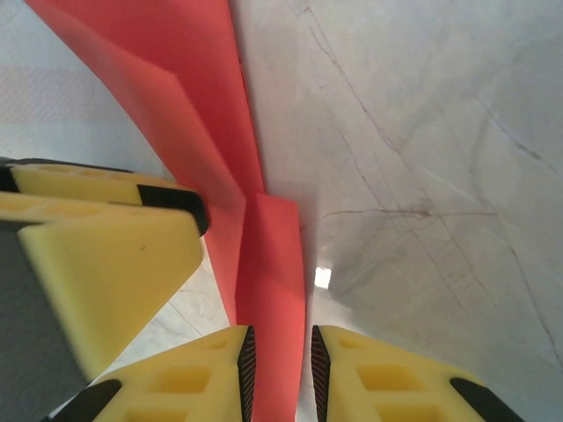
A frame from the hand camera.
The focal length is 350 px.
Prompt: Looking at this photo, is pixel x=233, y=359 or pixel x=298, y=265 farther from where the picture was taken?
Response: pixel x=298, y=265

Prompt: distance camera the folded red strip at x=274, y=281
Response: 4.4 inches

Prompt: how far away is pixel x=32, y=36 from the camera in this shot
Response: 7.1 inches

